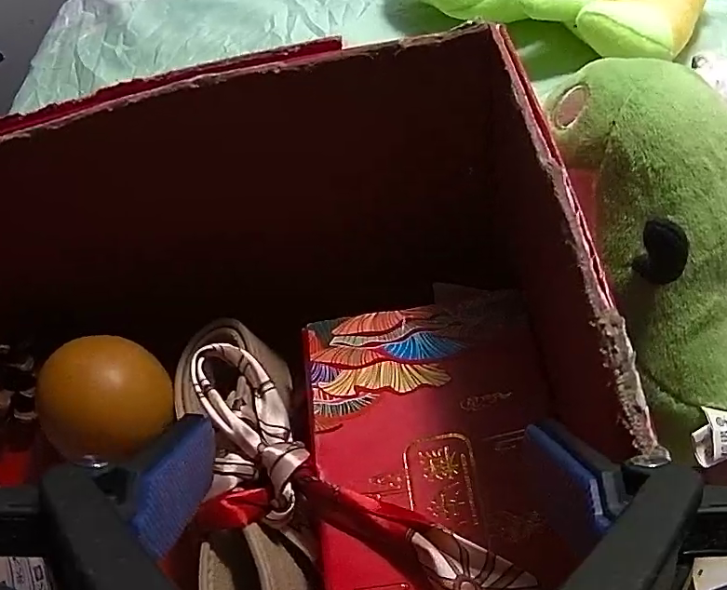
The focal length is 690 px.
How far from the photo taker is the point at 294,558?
0.717ft

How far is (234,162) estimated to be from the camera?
247 mm

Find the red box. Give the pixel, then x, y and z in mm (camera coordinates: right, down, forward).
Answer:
(546,161), at (47, -34, 172)

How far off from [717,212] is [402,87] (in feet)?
0.362

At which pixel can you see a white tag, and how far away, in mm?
[714, 436], 181 mm

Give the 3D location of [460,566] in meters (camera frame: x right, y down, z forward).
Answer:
(0.029, 0.082, 0.196)

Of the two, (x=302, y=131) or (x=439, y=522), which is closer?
(x=439, y=522)

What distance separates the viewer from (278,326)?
1.026 feet

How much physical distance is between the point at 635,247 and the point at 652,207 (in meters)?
0.012

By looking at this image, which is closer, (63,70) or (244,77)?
(244,77)

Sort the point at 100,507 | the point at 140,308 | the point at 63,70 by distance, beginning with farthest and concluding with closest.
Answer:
the point at 63,70 → the point at 140,308 → the point at 100,507

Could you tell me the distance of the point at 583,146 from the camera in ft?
0.640

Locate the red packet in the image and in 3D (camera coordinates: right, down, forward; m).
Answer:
[442, 474], at (0.026, 0.059, 0.221)

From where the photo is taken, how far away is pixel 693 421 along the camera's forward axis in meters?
0.189

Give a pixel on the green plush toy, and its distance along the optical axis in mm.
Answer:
(684, 250), 153 mm

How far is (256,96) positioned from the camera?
0.737ft

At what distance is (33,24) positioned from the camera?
0.641m

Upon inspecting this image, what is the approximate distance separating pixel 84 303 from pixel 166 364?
0.048 metres

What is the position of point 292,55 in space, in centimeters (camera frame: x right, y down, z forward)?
(-2.4, -8.0, 22.1)

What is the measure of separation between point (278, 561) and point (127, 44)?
1.336ft

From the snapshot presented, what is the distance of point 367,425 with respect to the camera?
235 millimetres
